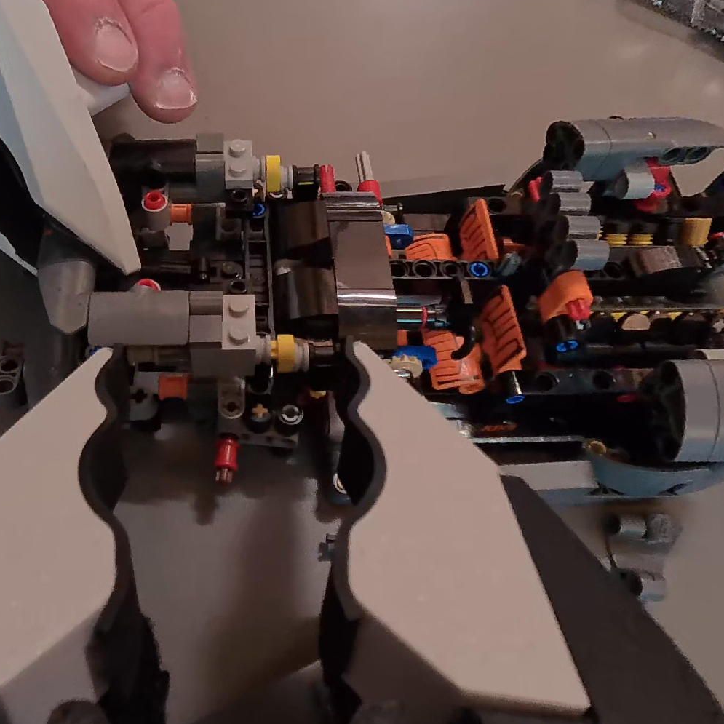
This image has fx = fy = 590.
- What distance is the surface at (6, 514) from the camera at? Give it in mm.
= 72
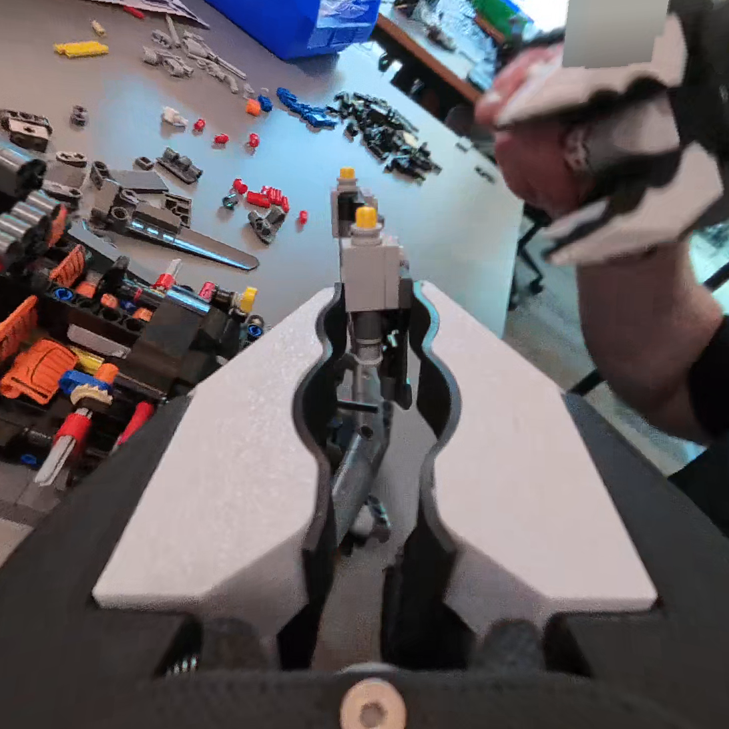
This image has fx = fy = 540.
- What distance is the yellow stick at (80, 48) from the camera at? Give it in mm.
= 352
